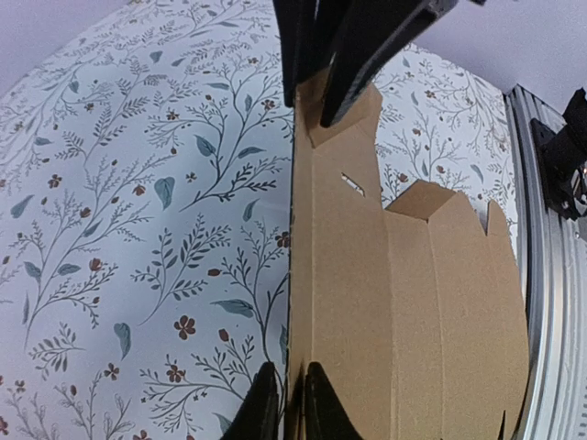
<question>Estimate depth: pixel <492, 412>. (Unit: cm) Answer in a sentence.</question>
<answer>Along the camera's viewing axis, pixel <492, 412> is 19.5 cm out.</answer>
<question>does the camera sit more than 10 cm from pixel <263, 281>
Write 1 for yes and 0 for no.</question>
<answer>1</answer>
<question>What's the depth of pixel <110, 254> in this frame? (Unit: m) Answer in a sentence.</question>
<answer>The camera is separated from pixel <110, 254> by 0.228 m.</answer>
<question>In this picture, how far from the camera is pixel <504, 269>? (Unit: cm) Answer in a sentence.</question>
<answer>From where the picture was taken, pixel <504, 269> is about 26.5 cm away.</answer>
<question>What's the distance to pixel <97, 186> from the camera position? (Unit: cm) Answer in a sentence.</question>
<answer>Pixel <97, 186> lies at roughly 25.6 cm from the camera.</answer>
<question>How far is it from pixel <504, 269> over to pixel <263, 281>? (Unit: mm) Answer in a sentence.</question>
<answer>A straight line from pixel <504, 269> to pixel <263, 281> would be 241 mm long.</answer>
